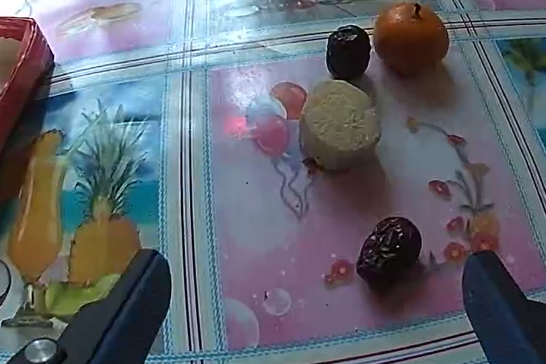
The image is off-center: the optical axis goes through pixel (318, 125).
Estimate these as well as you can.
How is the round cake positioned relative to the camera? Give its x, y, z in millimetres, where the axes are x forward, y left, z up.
(168, -8, 2)
